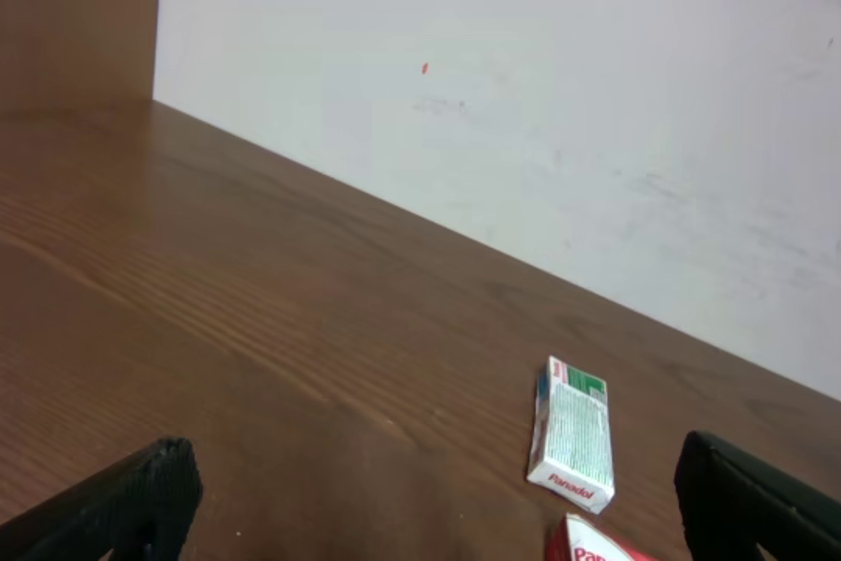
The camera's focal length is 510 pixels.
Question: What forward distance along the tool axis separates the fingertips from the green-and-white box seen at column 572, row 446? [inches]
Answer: I'd say 6.9 inches.

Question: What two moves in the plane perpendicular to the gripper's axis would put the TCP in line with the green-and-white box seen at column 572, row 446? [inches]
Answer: You'd move 3.8 inches to the right and 6.6 inches down.

